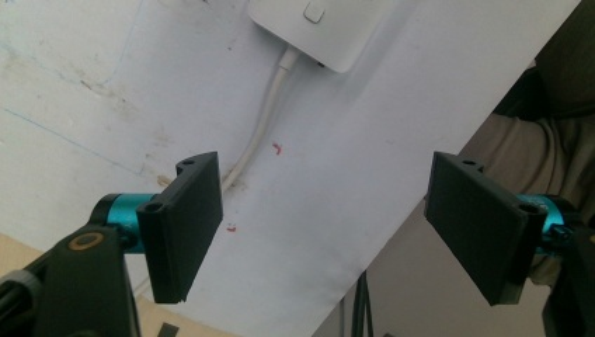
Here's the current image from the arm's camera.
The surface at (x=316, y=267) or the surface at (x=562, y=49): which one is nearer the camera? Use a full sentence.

Weighing the surface at (x=316, y=267) against the surface at (x=562, y=49) for camera distance, the nearer is the surface at (x=316, y=267).

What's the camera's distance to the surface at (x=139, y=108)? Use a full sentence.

In this image, the depth of the surface at (x=139, y=108) is roughly 265 millimeters.

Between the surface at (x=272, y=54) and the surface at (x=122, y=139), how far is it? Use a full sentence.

The real-world distance between the surface at (x=122, y=139) and the surface at (x=272, y=54) is approximately 156 millimeters.

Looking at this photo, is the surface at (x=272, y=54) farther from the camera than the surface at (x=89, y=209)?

no

